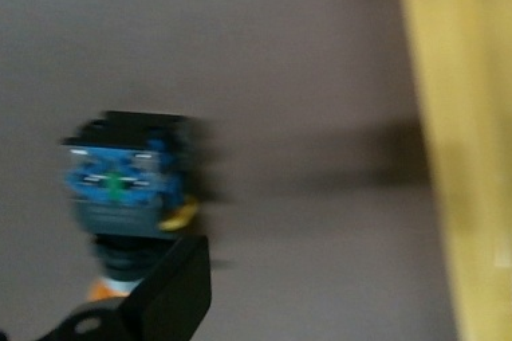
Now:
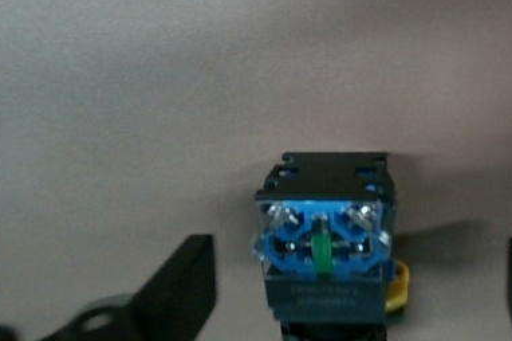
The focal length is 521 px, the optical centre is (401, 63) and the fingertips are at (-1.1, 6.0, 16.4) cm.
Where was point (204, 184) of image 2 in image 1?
[45, 128]
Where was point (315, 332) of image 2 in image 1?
[117, 242]
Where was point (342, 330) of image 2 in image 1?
[133, 242]
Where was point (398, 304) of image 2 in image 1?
[178, 225]
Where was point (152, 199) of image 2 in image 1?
[2, 136]
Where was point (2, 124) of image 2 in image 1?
out of view
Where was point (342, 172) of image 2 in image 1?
[135, 129]
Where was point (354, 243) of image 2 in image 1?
[137, 180]
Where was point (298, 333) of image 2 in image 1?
[103, 242]
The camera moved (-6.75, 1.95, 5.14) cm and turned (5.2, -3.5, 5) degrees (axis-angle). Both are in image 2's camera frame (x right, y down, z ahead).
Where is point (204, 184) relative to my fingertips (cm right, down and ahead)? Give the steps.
In image 1: (45, 128)
Lens distortion: small
Corrected for the turn = (45, 128) rotated by (-5.2, 3.5, -5) degrees = (93, 202)
Shift in x = 93 - 204 = -111 px
Pixels from centre = 93 - 401 = -308 px
Depth = (focal length · move right - pixels from centre · move ahead) / shift = (521 · (-6.75) - (-308) · 5.14) / (-111) = (-3516.75 - (-1583.12)) / (-111) = -1933.63 / (-111) = 17.4 cm
Right of the camera = (x - centre x) · depth / focal length = (204 - 401) · 17.4 / 521 = -6.6 cm
Down from the camera = (y - centre y) · depth / focal length = (184 - 63) · 17.4 / 521 = 4.0 cm
From the fingertips = (right, down, depth) - fingertips = (-6.6, 4.0, 17.4) - (-1.1, 6.0, 16.4) = (-5.5, -2.0, 1.0) cm
Is that point where the fingertips would close? no
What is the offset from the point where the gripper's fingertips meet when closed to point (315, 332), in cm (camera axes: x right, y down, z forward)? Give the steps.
In image 1: (117, 242)
Lens distortion: small
Corrected for the turn = (117, 242) rotated by (-5.2, 3.5, -5) degrees = (166, 314)
Shift in x = 166 - 315 = -149 px
Pixels from centre = 166 - 401 = -235 px
Depth = (focal length · move right - pixels from centre · move ahead) / shift = (521 · (-6.75) - (-235) · 5.14) / (-149) = (-3516.75 - (-1207.9)) / (-149) = -2308.85 / (-149) = 15.5 cm
Right of the camera = (x - centre x) · depth / focal length = (315 - 401) · 15.5 / 521 = -2.6 cm
Down from the camera = (y - centre y) · depth / focal length = (332 - 63) · 15.5 / 521 = 8.0 cm
From the fingertips = (right, down, depth) - fingertips = (-2.6, 8.0, 15.5) - (-1.1, 6.0, 16.4) = (-1.5, 2.0, -0.9) cm
Is that point where the fingertips would close? no
